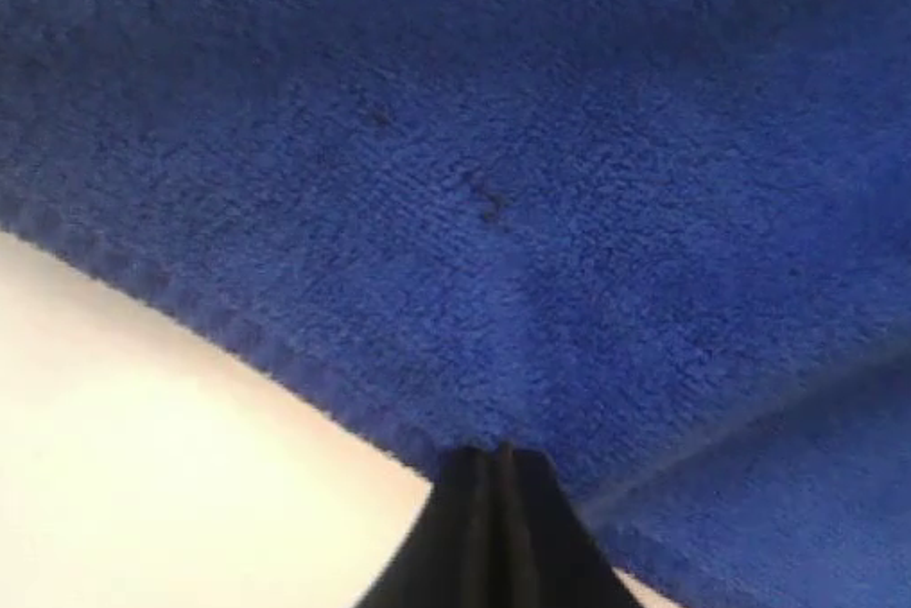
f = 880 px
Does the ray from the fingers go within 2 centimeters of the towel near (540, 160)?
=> no
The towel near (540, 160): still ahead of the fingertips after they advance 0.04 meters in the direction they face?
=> no
